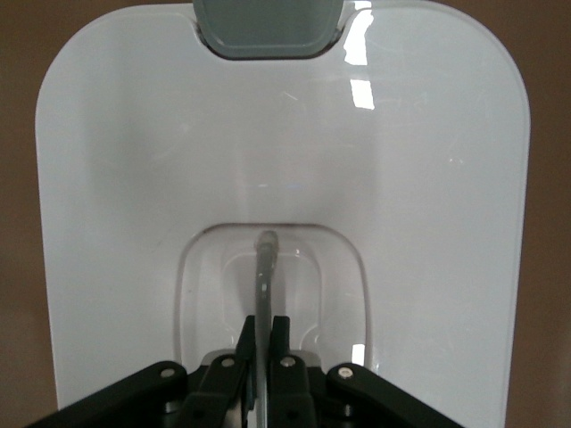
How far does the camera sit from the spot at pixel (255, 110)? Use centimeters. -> Its depth is about 15.1 cm.
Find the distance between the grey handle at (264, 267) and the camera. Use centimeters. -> That's 15.2 cm.
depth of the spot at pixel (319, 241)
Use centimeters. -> Around 15.9 cm.
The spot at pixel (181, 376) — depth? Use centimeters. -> Maybe 11.0 cm.
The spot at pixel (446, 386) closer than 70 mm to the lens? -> No
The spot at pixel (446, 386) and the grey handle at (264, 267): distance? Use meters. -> About 0.106 m, straight-line.
